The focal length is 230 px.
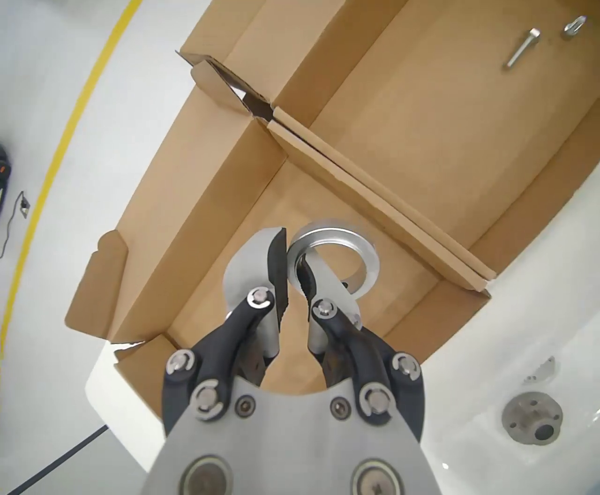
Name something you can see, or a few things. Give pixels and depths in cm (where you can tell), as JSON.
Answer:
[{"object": "metal ring", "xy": [334, 231]}, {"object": "cardboard box", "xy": [197, 197], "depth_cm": 21.3}]

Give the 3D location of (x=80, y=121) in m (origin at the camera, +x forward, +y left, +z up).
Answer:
(1.244, 1.278, 0.777)

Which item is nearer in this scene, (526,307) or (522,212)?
(522,212)

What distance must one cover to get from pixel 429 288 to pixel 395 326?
0.051 m

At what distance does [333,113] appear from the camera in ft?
0.764

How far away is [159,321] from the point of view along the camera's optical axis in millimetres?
287

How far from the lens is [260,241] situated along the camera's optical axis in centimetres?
10.8

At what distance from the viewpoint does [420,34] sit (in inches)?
8.06

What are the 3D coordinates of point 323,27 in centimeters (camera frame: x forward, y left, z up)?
(17.0, -2.4, 18.0)

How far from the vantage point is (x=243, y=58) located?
25.3cm

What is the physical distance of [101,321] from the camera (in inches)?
10.61

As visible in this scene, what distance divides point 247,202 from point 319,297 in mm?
187

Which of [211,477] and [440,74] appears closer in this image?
[211,477]

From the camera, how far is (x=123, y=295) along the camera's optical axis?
10.77 inches

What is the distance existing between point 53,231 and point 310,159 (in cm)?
199.5

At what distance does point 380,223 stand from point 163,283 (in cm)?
24.3

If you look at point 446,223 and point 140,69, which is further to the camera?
point 140,69

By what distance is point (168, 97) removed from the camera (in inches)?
42.49
